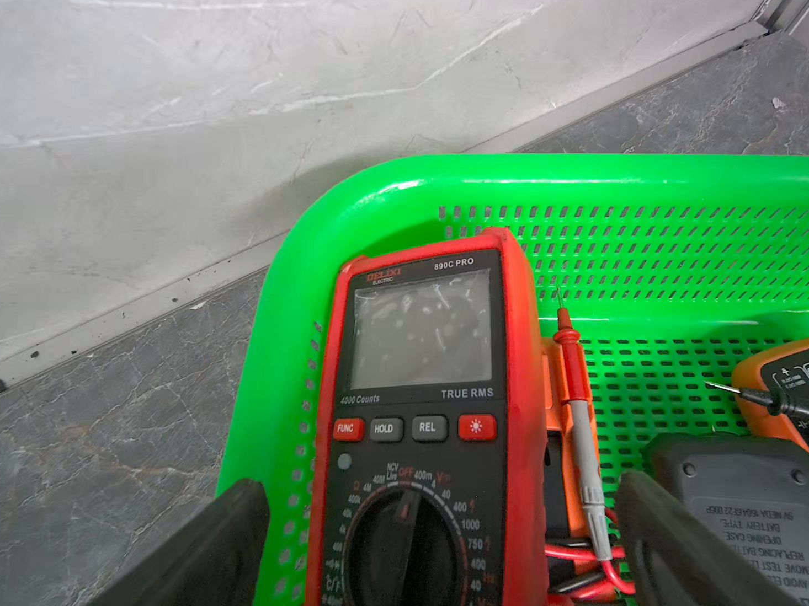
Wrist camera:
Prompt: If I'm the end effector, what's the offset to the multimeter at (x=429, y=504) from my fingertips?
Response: Left by 0.4 centimetres, down by 1.1 centimetres, forward by 0.6 centimetres

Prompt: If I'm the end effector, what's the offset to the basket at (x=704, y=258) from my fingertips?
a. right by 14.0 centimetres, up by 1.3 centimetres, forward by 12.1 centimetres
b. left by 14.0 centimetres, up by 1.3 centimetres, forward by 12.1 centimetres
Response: a

